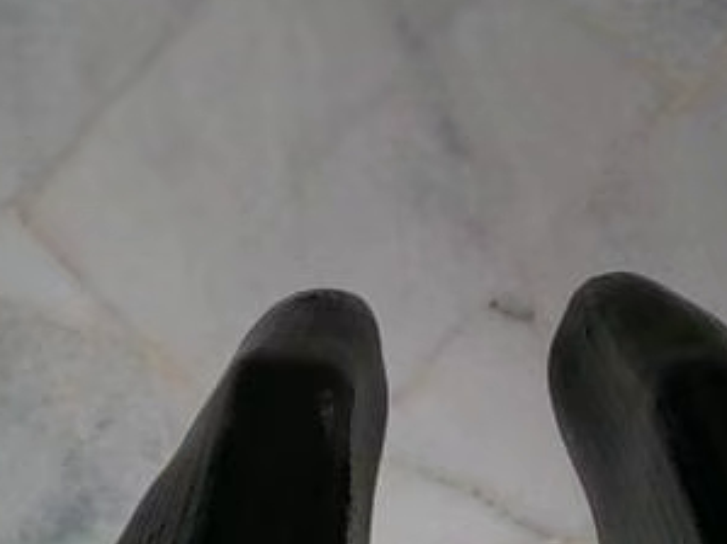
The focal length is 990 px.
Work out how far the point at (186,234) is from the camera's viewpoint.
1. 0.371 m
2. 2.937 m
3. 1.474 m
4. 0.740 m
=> 4. 0.740 m
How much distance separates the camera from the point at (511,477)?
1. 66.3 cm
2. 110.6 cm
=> 1. 66.3 cm
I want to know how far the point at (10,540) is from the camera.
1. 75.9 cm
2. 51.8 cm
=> 1. 75.9 cm
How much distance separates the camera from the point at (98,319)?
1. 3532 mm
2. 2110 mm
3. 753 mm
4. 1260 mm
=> 3. 753 mm
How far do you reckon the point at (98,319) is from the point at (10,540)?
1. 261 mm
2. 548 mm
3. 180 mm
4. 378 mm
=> 3. 180 mm
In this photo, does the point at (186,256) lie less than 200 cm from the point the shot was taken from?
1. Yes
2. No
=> 1. Yes
